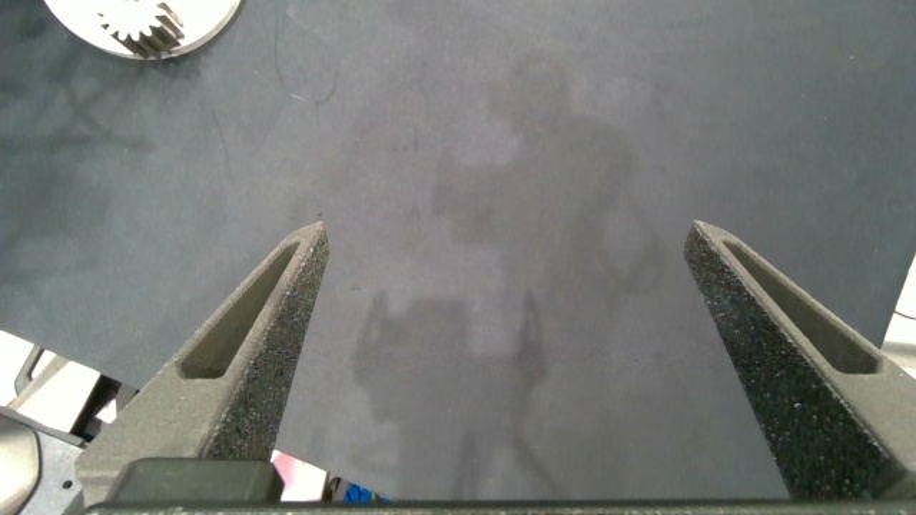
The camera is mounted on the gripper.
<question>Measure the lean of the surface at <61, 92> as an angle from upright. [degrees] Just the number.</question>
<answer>90</answer>
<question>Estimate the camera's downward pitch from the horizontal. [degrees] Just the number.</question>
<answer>85</answer>
